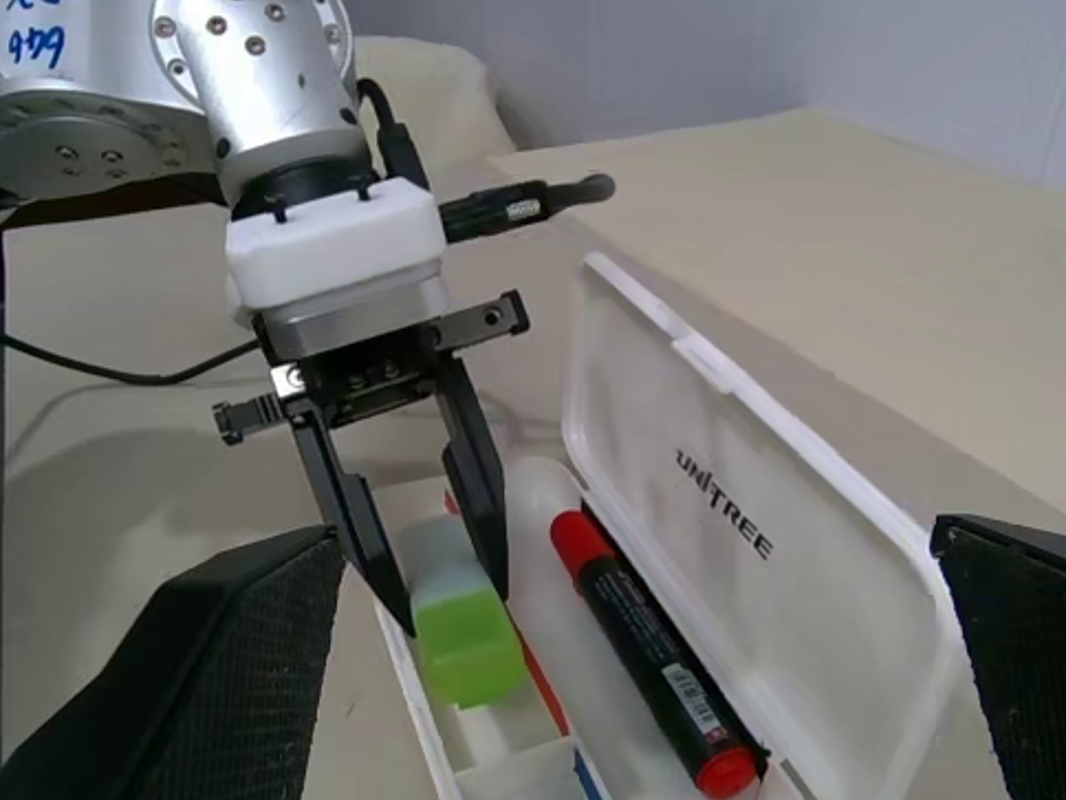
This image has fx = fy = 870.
**Width across the highlighter, please.**
Best guess: 2.8 cm.

**Tell me how far it is between the red marker and the lid.**
~5.4 cm

